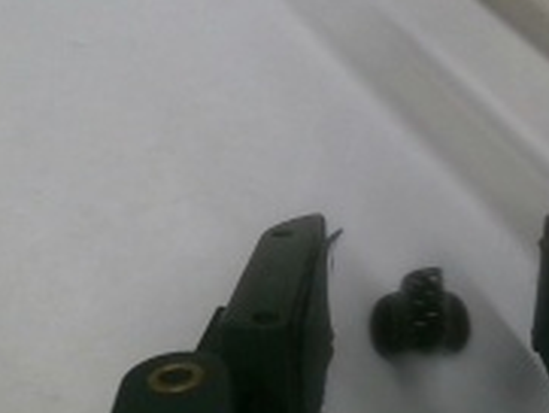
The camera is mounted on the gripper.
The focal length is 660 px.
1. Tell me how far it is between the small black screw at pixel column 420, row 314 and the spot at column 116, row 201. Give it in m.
approximately 0.061 meters
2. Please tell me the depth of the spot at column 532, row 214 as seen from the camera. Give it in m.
approximately 0.122 meters
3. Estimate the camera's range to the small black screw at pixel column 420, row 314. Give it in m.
approximately 0.110 meters
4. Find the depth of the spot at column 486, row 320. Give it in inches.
approximately 4.4 inches
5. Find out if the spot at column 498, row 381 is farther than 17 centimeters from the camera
no
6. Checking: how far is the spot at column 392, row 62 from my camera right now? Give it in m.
approximately 0.145 meters
